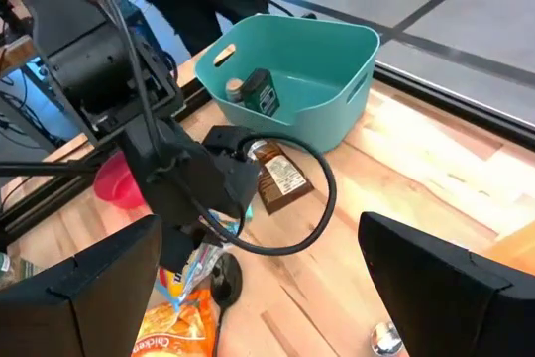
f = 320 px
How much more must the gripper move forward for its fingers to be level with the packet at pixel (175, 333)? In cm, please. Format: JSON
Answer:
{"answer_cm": 19.7}
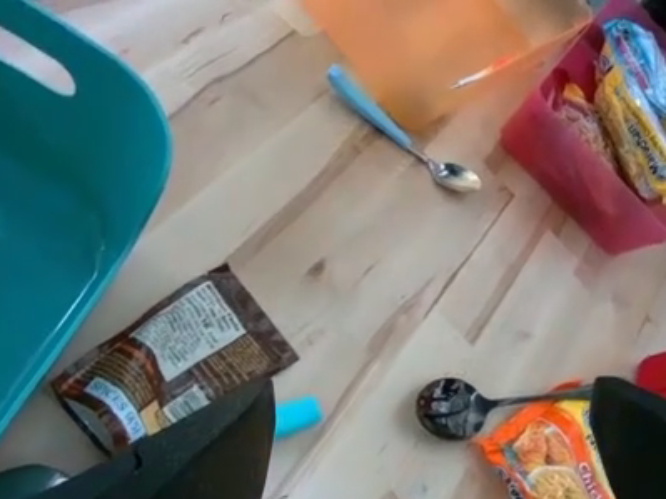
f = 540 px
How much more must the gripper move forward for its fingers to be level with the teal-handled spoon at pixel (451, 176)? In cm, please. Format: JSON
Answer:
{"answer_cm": 36.5}
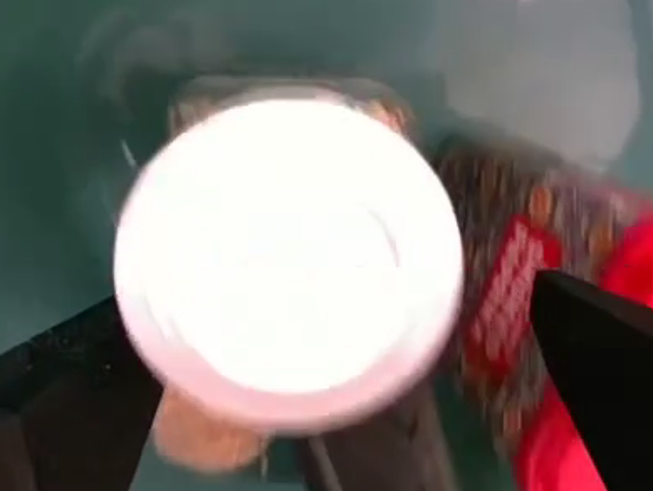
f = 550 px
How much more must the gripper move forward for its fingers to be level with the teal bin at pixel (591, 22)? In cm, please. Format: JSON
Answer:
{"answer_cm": 7.8}
